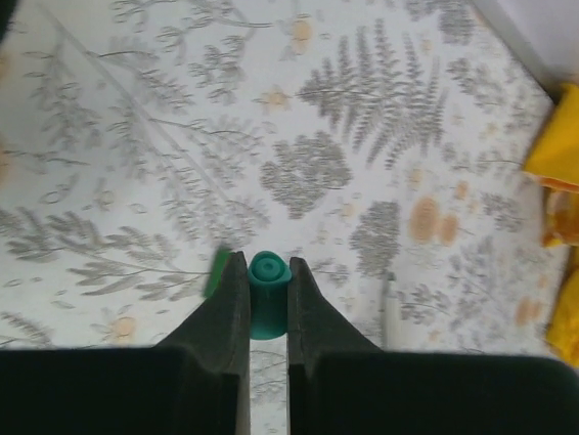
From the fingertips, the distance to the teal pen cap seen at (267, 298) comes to 3.0 centimetres.
